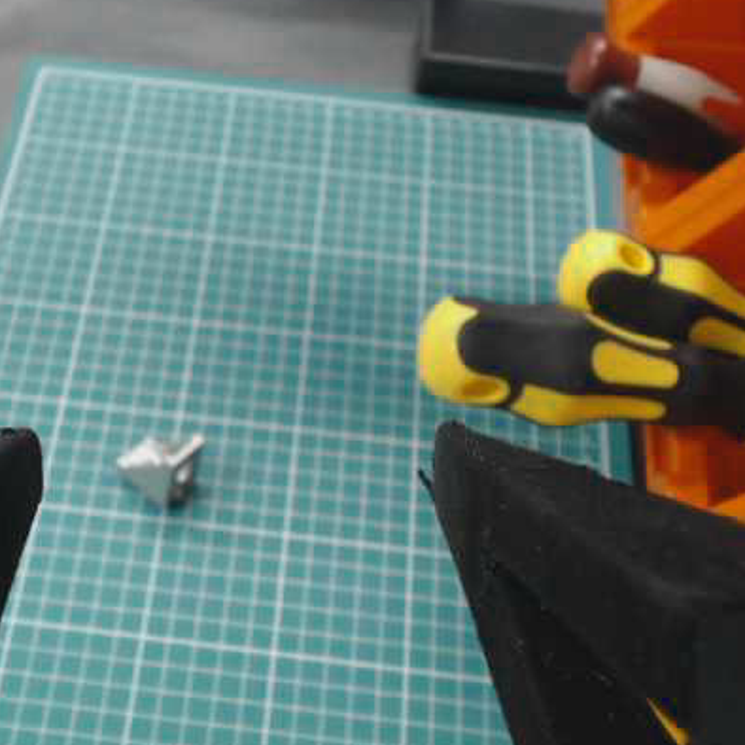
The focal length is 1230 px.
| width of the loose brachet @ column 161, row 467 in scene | 1.2 inches |
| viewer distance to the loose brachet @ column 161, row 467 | 18.0 inches |
